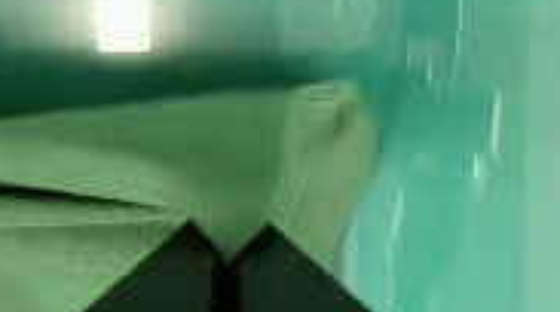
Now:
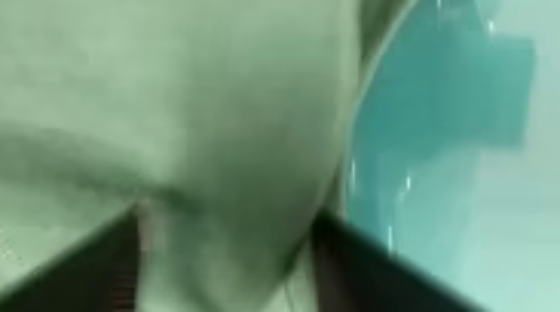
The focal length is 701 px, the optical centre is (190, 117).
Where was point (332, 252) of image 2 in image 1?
on the gripper
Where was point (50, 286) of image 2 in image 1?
on the gripper
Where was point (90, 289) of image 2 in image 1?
on the gripper
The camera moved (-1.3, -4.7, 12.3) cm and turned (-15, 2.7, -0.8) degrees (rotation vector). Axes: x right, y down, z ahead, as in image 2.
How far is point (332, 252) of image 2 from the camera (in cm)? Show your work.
In image 1: it moves with the camera, so can't triangulate
Estimated depth ≈ 14.2 cm
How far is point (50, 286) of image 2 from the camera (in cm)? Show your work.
In image 1: it moves with the camera, so can't triangulate
Estimated depth ≈ 12.0 cm
